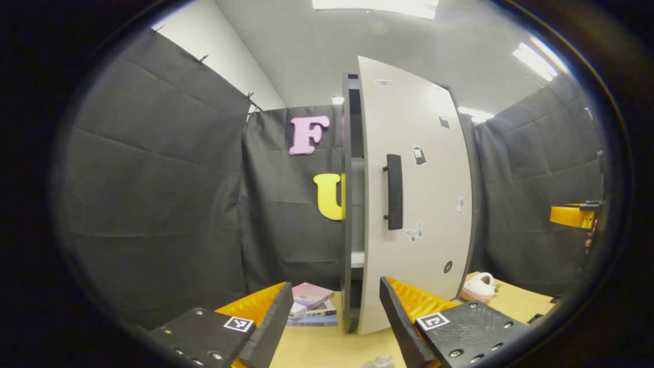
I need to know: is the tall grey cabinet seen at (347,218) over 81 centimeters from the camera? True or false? false
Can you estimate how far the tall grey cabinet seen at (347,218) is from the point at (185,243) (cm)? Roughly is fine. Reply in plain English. Taking depth into account, the point at (185,243) and the tall grey cabinet seen at (347,218) are 78 centimeters apart.
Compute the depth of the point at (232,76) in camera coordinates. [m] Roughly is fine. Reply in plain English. From the lens, the point at (232,76) is about 1.41 meters away.
